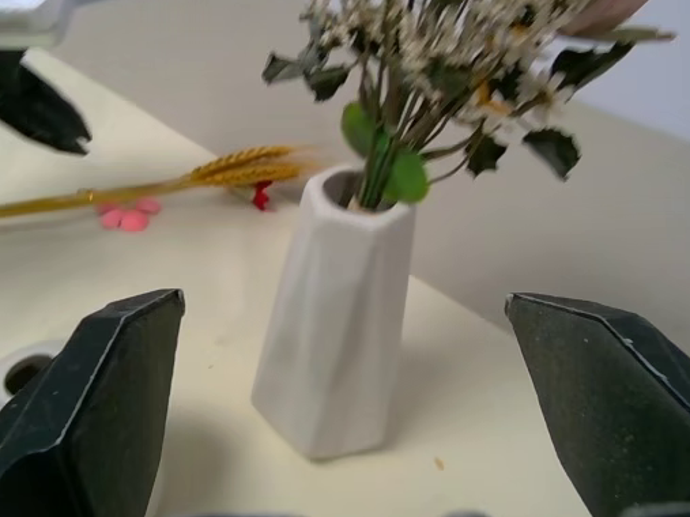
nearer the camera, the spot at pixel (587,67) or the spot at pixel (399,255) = spot at pixel (587,67)
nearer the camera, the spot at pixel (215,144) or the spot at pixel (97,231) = spot at pixel (97,231)
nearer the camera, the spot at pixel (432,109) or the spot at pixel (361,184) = spot at pixel (432,109)
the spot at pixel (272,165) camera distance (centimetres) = 41
